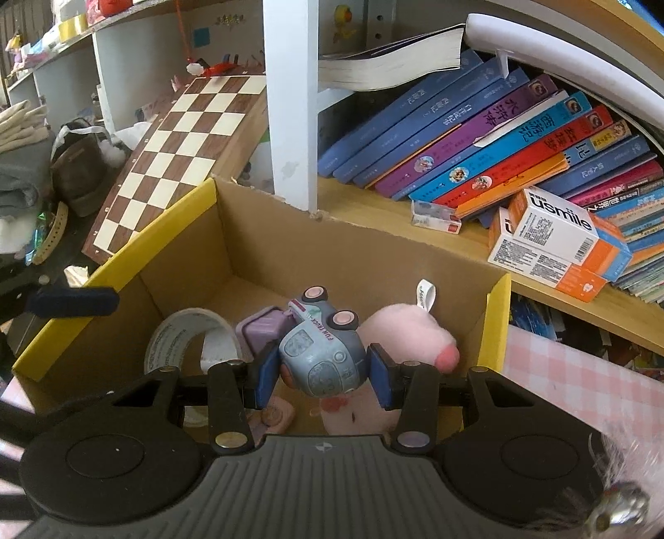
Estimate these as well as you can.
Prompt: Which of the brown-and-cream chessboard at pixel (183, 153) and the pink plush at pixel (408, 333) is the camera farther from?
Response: the brown-and-cream chessboard

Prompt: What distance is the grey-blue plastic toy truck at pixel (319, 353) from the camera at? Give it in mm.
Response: Estimated at 127 mm.

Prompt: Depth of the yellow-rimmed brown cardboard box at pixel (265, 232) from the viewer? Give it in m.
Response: About 0.246 m from the camera.

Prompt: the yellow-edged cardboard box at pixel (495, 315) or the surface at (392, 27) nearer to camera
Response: It looks like the yellow-edged cardboard box at pixel (495, 315) is nearer.

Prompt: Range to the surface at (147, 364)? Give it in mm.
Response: Looks like 198 mm.

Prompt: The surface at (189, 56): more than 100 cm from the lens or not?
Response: no

